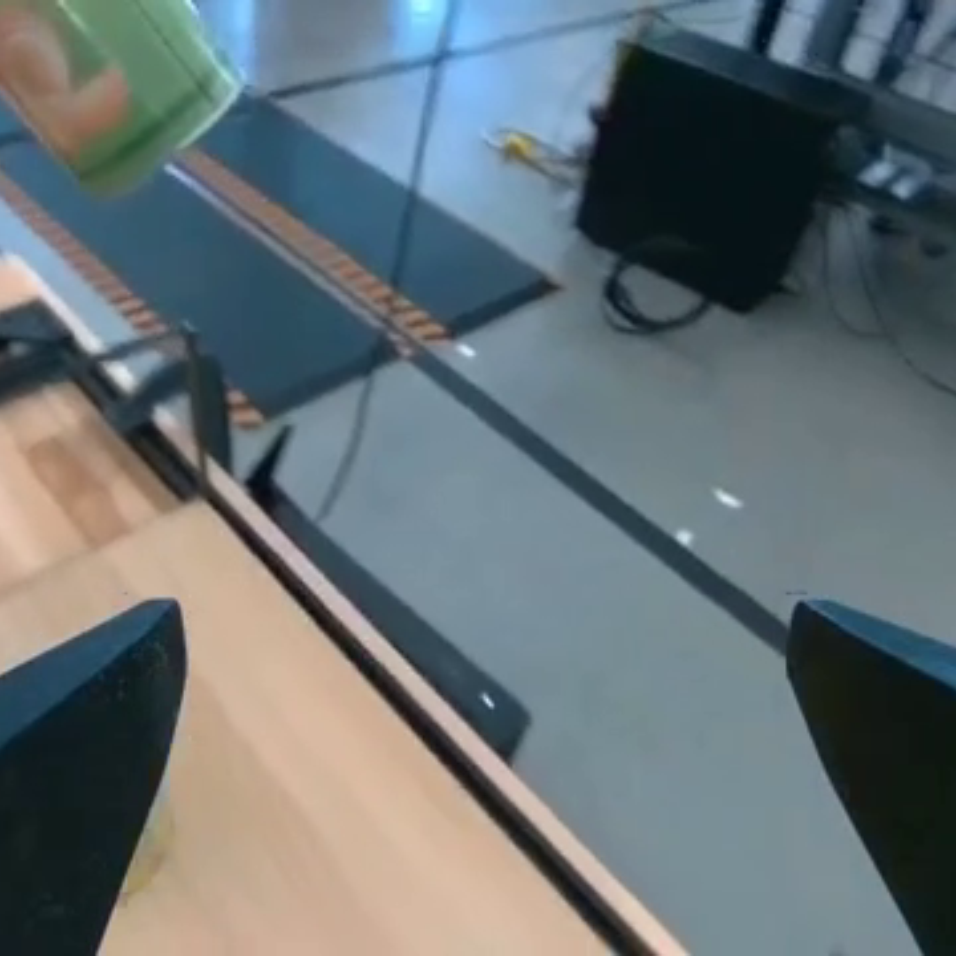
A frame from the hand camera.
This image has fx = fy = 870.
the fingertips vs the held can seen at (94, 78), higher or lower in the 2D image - lower
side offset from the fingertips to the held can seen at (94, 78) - left: 11.0 centimetres
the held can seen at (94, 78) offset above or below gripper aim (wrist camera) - up: 7.9 centimetres
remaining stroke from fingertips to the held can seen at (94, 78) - 19.4 centimetres
